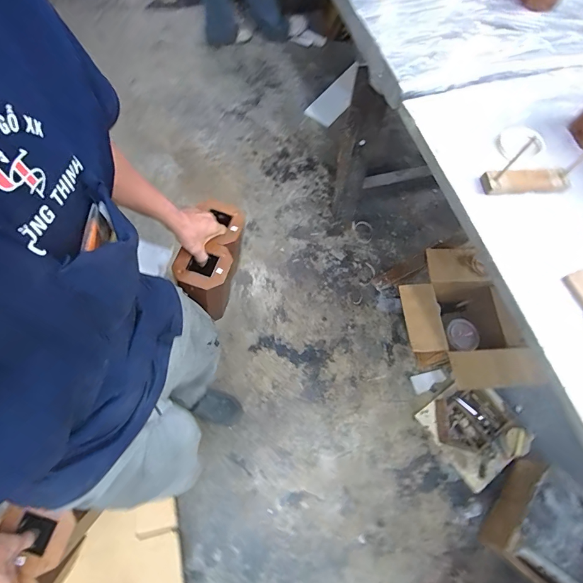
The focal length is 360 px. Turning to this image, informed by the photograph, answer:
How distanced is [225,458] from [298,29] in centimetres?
226.4

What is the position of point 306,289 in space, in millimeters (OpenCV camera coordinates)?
(62, -6, 1437)

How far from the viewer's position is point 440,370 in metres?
1.350

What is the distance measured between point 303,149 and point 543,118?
111.5cm

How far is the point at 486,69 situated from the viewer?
86.8cm

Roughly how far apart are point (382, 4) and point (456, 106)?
1.433ft

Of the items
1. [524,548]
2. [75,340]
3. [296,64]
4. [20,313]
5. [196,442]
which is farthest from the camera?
[296,64]

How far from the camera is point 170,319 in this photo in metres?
0.498

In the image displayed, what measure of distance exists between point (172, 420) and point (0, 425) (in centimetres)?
45.3

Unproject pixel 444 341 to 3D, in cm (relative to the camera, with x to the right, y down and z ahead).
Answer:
(48.1, 15.8, 113.5)

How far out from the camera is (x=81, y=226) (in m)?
0.251

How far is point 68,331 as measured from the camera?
25.3 cm

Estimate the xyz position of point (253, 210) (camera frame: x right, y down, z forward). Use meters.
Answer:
(-0.164, -0.348, 1.550)

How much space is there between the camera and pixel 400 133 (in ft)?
5.985

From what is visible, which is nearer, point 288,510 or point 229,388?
point 288,510

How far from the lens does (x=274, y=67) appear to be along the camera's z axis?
6.605 feet

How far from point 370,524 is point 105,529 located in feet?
2.560

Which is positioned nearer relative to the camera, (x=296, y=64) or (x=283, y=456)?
(x=283, y=456)

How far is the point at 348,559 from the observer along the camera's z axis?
1101mm

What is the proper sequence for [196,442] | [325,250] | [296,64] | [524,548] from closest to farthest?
[196,442] < [524,548] < [325,250] < [296,64]

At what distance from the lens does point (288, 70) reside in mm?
2043

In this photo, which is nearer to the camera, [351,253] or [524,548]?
[524,548]

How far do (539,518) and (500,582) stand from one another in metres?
0.229
